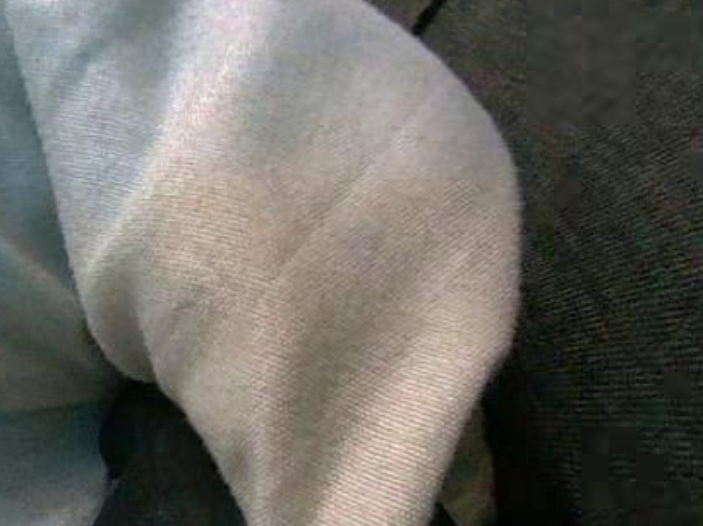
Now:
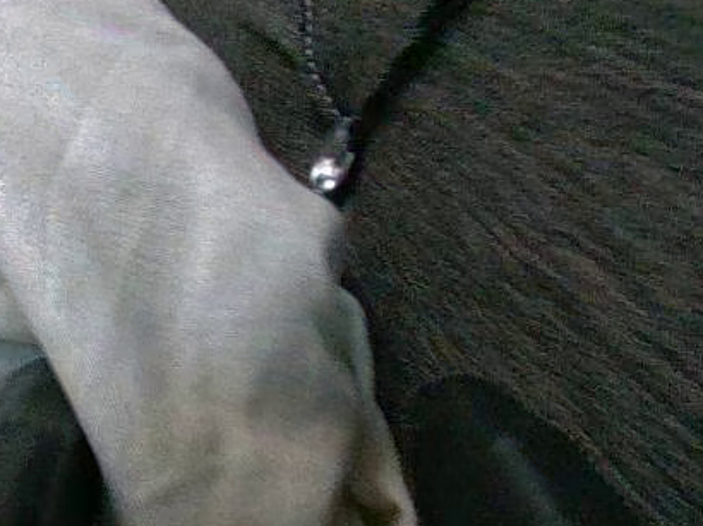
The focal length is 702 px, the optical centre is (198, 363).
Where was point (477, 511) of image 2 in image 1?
on the gripper
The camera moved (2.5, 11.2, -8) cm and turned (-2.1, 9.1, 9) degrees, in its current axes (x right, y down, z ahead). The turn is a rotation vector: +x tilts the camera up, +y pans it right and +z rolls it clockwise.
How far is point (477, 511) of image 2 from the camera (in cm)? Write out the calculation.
Same point in image 1: it moves with the camera, so can't triangulate
Depth by eye ≈ 8.0 cm
